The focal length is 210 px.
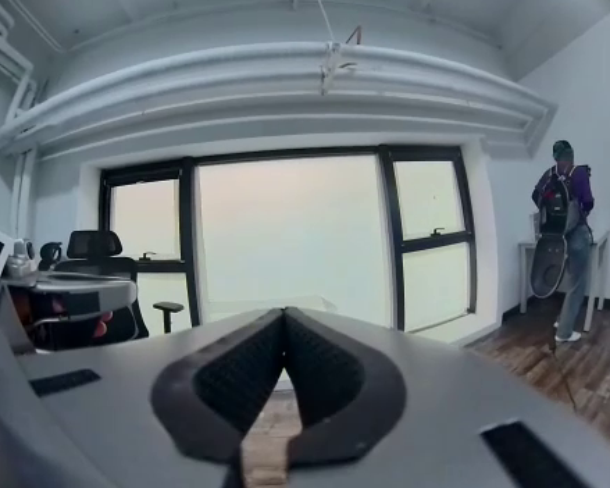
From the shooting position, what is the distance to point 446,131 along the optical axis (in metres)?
1.485

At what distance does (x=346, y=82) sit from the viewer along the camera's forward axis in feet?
3.482

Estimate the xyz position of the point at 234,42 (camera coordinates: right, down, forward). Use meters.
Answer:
(-0.532, -1.565, 1.117)

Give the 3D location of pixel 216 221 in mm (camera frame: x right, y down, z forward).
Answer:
(-731, -169, 1622)

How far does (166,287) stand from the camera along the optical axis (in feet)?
5.130

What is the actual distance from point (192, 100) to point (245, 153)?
617mm

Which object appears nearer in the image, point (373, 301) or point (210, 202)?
point (210, 202)

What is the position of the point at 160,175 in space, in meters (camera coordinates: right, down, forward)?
(-1.239, -0.549, 1.479)

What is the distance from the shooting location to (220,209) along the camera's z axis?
1620mm

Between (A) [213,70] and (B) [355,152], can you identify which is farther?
(B) [355,152]

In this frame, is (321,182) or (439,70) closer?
(439,70)

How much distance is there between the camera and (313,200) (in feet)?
5.610

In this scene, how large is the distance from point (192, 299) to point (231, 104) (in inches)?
60.45

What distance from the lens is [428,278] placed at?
1875 mm

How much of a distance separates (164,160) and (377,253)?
6.613 ft

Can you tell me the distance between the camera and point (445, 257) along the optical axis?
1.890 meters

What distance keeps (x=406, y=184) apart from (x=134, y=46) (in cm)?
283.7

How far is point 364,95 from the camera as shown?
1.266 metres

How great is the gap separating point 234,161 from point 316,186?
2.395 ft

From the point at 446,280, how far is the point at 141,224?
9.520ft

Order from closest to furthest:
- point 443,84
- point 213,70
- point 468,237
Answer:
point 213,70 < point 443,84 < point 468,237

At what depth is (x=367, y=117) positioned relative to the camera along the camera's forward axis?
139.0cm

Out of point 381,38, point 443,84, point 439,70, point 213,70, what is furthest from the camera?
point 381,38
